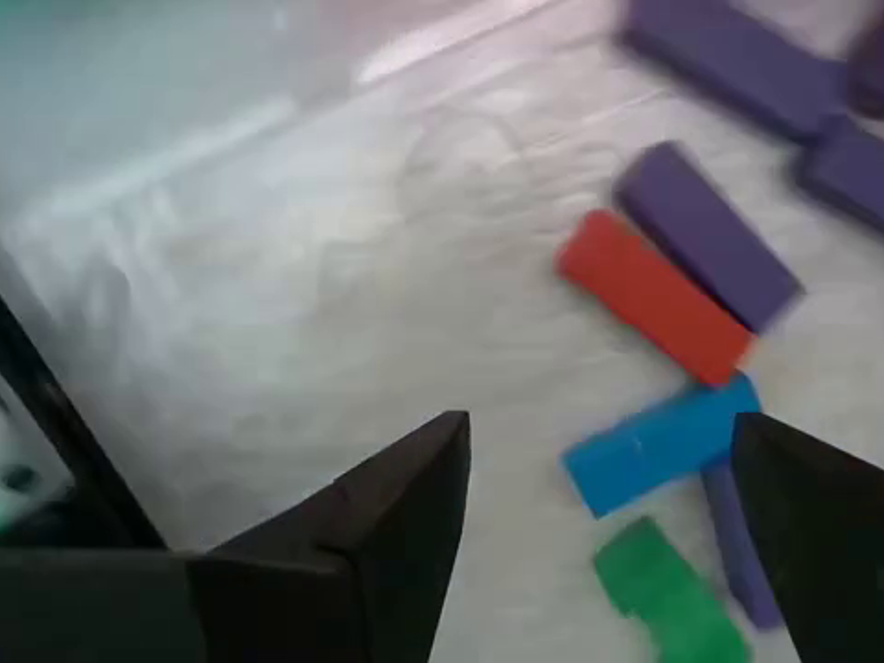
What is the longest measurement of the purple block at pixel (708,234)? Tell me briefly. About 75 millimetres.
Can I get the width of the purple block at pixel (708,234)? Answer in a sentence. It measures about 26 millimetres.
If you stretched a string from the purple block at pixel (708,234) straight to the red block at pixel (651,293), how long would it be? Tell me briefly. About 28 millimetres, straight-line.
